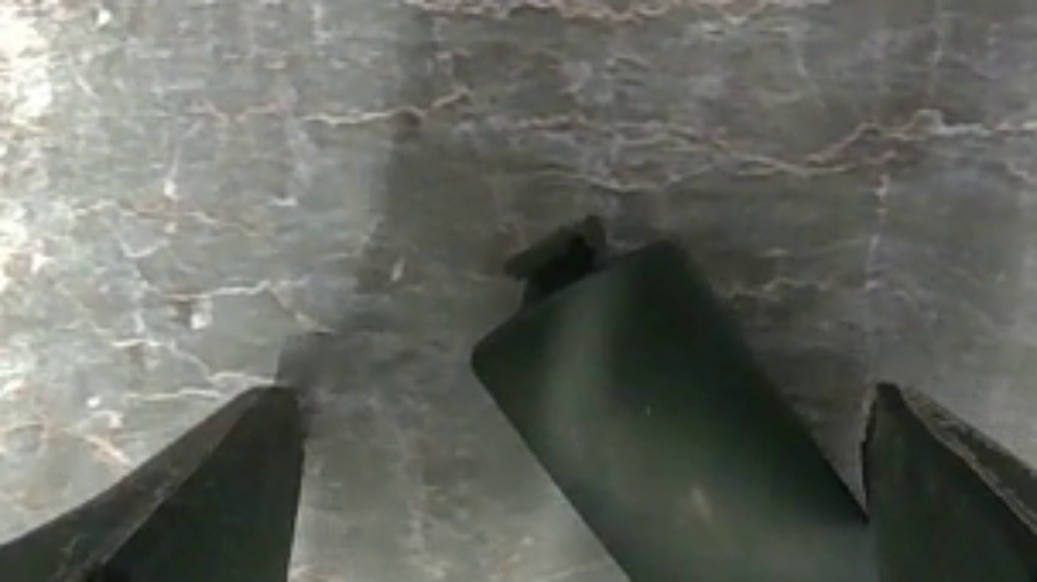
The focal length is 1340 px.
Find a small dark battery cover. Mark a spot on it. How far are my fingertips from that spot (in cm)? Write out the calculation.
Where the fingertips would meet: pixel (576, 416), depth ~ 14.9 cm
Small dark battery cover: pixel (621, 371), depth ~ 13.8 cm
Ahead = object depth - fingertip depth = 13.8 - 14.9 = -1.1 cm
Right of the fingertips ~ 0.5 cm
Down from the fingertips ~ -0.6 cm
Total distance = sqrt(ahead**2 + right**2 + down**2) = sqrt((-1.1)**2 + 0.5**2 + (-0.6)**2) = 1.3 cm
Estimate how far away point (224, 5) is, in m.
0.140
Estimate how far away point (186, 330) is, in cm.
15.0
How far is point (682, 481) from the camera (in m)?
0.140
